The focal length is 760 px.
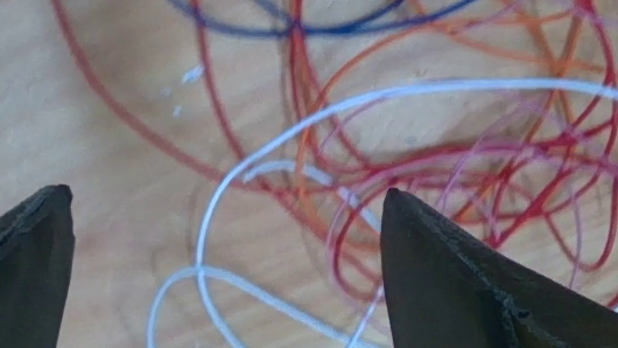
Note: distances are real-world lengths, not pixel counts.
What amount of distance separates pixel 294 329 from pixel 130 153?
0.296ft

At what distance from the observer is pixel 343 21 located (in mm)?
253

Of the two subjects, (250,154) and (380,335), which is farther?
(380,335)

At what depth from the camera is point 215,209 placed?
263 millimetres

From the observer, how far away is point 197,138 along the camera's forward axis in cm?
25.4

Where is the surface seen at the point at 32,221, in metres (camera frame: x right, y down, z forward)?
(-0.045, 0.008, 0.119)

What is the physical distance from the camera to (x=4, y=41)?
231 mm

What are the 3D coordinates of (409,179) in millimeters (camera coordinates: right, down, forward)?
(35, 1, 275)

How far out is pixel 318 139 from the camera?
0.264 m

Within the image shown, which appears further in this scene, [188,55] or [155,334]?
[155,334]

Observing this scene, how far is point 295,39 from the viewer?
0.251 metres

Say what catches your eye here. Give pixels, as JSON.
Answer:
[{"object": "cables", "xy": [454, 57]}]

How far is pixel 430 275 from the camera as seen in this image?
0.118 metres

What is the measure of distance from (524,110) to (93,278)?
0.163m

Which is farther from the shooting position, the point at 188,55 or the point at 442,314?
the point at 188,55

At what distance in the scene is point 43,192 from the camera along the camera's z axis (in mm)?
139

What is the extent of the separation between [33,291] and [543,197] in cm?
21.5

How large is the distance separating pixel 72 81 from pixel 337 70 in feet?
0.290
